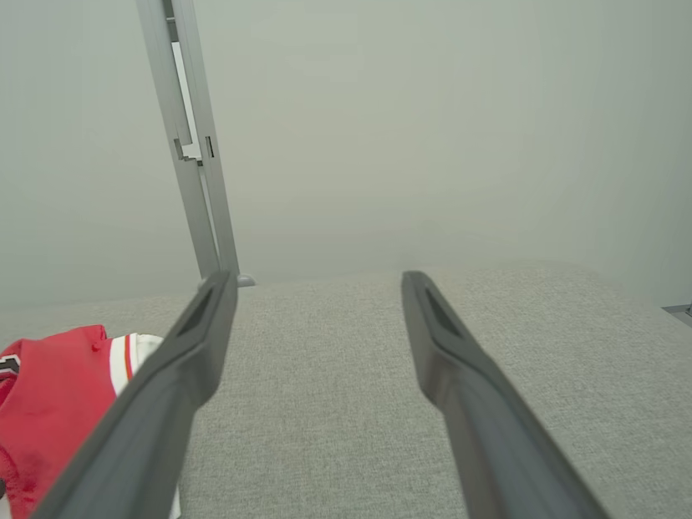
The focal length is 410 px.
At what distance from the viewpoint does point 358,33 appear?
0.626 m

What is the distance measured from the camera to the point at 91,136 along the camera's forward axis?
63.2 centimetres

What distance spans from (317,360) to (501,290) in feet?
0.698

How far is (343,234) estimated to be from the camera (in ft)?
2.489

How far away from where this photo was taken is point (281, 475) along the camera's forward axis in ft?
0.803

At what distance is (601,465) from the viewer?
0.253 m

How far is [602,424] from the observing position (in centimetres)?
28.0

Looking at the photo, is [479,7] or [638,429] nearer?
[638,429]

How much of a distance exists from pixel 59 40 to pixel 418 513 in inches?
29.54

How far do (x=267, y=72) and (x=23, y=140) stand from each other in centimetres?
42.1

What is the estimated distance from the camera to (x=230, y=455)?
257 mm

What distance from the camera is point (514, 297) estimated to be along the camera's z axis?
0.423 metres

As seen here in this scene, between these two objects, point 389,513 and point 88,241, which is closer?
point 389,513

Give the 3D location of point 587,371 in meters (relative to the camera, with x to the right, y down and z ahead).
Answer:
(0.178, 0.083, 0.325)

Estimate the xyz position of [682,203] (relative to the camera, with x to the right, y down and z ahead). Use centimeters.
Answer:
(62.3, -10.5, 81.2)

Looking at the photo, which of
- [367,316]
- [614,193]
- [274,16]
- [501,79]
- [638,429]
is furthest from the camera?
[614,193]

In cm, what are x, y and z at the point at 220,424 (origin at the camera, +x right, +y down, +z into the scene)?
(-8.6, 11.3, 27.8)

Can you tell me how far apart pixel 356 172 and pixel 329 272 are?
0.635 feet

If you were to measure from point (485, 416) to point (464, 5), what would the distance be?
711 millimetres

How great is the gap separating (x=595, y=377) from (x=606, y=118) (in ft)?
1.909

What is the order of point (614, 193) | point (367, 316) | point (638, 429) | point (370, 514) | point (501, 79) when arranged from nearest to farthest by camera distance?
point (370, 514), point (638, 429), point (367, 316), point (501, 79), point (614, 193)

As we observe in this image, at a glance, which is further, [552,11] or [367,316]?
[552,11]

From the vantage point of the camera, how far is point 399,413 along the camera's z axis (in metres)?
0.287
